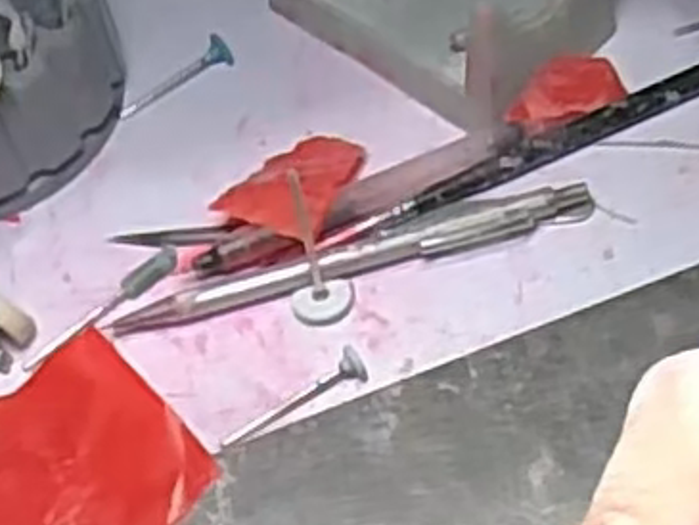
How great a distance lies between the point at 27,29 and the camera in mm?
347

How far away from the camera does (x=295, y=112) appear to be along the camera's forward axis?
1.288 ft

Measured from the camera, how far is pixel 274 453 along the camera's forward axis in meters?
0.319

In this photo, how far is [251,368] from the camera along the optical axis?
0.337 m

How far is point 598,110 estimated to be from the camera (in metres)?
0.368

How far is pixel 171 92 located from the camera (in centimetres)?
40.2

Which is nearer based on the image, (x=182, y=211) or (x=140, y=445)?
(x=140, y=445)

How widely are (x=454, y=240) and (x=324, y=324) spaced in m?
0.044

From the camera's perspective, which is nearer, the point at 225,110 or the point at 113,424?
the point at 113,424

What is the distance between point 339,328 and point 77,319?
75 mm

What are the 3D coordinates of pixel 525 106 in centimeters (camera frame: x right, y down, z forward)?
(5.3, -4.7, 36.6)

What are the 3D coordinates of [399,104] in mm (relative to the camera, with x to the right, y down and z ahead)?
(16, -50, 386)

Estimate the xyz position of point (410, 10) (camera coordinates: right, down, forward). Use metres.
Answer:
(0.020, -0.083, 0.402)

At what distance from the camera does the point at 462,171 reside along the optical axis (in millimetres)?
362

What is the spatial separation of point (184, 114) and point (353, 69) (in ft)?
0.185

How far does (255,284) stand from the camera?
34.3 centimetres

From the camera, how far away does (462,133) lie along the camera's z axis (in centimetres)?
37.4

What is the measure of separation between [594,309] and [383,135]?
9.0 centimetres

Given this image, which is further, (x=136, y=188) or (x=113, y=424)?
(x=136, y=188)

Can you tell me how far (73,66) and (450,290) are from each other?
0.422ft

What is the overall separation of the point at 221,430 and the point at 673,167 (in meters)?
0.154
